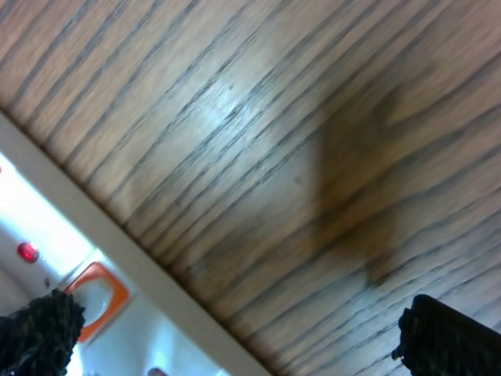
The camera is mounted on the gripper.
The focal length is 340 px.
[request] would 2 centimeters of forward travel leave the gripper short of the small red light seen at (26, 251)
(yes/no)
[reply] no
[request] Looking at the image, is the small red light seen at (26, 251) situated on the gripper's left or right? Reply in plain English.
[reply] Horizontally, the small red light seen at (26, 251) is offset from the gripper to the left.
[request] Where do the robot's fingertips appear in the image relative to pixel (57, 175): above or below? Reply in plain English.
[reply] In the image, the robot's fingertips are below pixel (57, 175).
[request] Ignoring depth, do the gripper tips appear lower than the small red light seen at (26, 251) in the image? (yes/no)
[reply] Yes.
